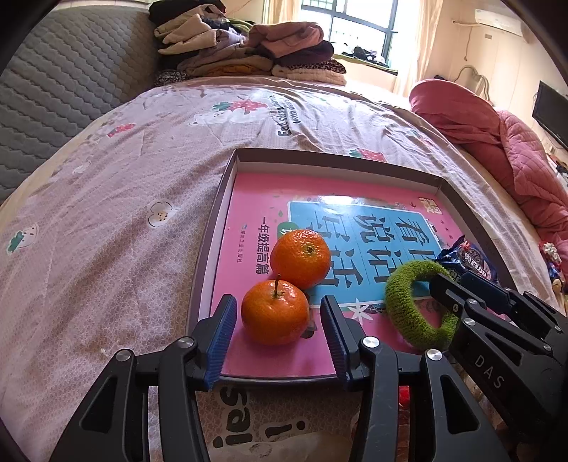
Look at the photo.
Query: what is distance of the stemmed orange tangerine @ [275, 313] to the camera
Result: 11.1 cm
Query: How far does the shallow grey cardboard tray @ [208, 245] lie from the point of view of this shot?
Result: 14.6 cm
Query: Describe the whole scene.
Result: A tray with a pink and blue printed bottom sits on a bed with a pale patterned sheet, holding two orange fruits, a fuzzy green loop and a dark shiny wrapper. Black gripper parts are in the foreground, and a puffy pink cover lies on the right. Folded clothes are stacked at the back, near a window with pale curtains.
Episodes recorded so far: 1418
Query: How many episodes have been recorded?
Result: 1418 episodes
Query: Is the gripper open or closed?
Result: It is open.
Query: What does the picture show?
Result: A black gripper reaches over a bed toward a pink-bottomed tray holding two orange fruits, a fuzzy green loop and a shiny dark wrapper.
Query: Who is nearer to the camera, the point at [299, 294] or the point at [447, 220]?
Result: the point at [299, 294]
